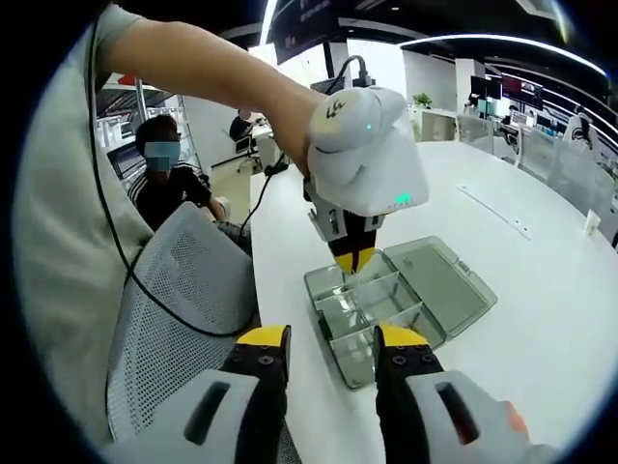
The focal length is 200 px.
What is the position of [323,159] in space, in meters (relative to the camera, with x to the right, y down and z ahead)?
(0.000, -0.037, 0.094)

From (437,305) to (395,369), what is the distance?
0.206 metres

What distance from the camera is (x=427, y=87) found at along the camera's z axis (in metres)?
3.770

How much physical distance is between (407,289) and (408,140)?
200 millimetres

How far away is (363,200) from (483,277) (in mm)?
302

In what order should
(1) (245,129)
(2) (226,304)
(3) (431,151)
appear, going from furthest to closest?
(1) (245,129) > (3) (431,151) > (2) (226,304)

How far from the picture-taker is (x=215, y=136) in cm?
356.9

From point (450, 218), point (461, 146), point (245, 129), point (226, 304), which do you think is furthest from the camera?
point (245, 129)

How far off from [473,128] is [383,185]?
138.2 cm

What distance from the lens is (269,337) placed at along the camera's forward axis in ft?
0.296

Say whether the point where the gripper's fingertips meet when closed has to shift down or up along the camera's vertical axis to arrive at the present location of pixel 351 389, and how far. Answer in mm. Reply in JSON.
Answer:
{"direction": "down", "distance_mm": 118}

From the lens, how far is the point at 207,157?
148.07 inches

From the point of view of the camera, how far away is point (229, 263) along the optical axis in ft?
1.081

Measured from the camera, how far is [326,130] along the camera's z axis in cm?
8.2

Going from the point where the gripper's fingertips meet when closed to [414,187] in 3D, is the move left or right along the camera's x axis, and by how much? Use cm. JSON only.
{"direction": "right", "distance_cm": 4.1}

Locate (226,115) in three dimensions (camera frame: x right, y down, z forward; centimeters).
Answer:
(-205.2, -251.3, 339.0)

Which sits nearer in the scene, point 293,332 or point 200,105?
point 293,332

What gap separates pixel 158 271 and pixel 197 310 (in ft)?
0.238

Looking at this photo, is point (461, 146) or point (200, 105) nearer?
point (461, 146)

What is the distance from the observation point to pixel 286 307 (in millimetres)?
284

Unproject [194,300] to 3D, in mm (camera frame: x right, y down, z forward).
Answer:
(-172, 87, 221)

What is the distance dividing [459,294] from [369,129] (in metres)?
0.266

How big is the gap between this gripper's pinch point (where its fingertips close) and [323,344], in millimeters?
134

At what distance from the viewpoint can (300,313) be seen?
0.274 metres

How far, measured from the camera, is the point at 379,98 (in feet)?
0.254

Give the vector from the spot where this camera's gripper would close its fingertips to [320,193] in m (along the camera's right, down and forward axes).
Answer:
(-0.014, -0.083, 0.007)

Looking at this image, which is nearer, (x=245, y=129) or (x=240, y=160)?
(x=245, y=129)
